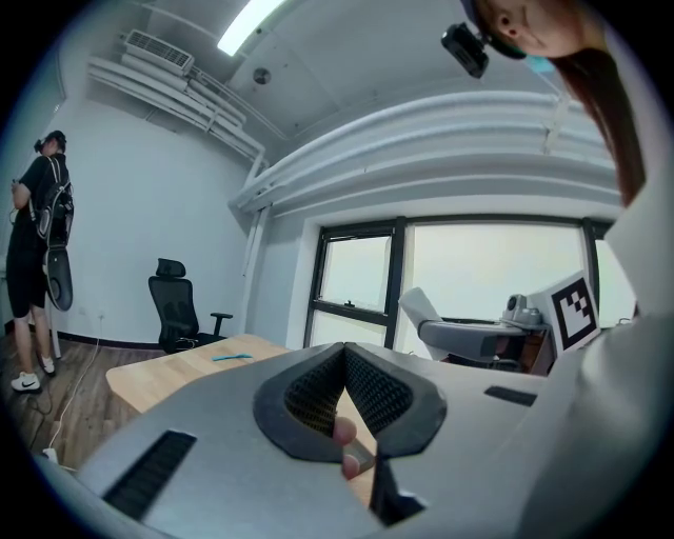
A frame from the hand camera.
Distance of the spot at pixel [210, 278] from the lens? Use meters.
1.676 meters

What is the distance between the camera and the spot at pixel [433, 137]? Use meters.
0.671 meters

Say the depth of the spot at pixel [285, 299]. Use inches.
61.5 inches

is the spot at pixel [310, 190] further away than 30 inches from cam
Yes

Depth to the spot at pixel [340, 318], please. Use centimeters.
152.4 centimeters

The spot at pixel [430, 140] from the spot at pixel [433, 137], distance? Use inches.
1.1 inches

